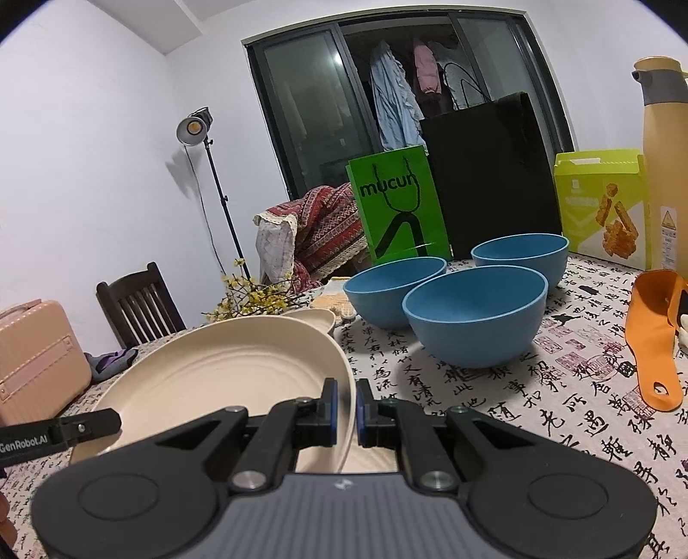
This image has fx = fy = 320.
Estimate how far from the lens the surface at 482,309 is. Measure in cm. 35.7 centimeters.
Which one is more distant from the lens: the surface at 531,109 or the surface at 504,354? The surface at 531,109.
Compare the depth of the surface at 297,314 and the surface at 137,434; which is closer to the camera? The surface at 137,434.
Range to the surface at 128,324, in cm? 98.2 centimeters.
